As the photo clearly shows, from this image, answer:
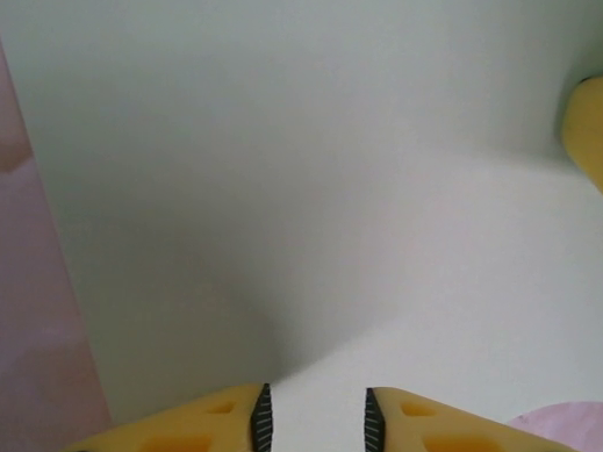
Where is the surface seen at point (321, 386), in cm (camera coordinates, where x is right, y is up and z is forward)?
(0.5, -3.8, 10.7)

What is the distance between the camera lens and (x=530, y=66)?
0.396ft

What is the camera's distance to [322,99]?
0.092m

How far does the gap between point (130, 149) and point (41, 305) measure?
2.9cm

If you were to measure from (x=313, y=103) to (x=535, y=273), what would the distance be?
97 millimetres

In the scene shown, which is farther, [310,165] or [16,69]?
[310,165]

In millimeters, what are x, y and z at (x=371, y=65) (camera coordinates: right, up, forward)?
(15, 33, 96)

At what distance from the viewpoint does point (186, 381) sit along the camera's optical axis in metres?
0.089

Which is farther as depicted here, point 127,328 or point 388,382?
point 388,382

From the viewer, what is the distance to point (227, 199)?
86mm

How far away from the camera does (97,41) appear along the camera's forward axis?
2.80 inches

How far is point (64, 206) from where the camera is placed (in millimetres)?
73

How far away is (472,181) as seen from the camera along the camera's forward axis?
4.67 inches

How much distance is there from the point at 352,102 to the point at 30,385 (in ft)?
0.258

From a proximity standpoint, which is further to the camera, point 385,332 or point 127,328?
point 385,332

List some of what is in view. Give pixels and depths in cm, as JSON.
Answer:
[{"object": "paper", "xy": [358, 133], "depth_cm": 9.8}]

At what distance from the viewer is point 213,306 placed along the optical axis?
89 millimetres
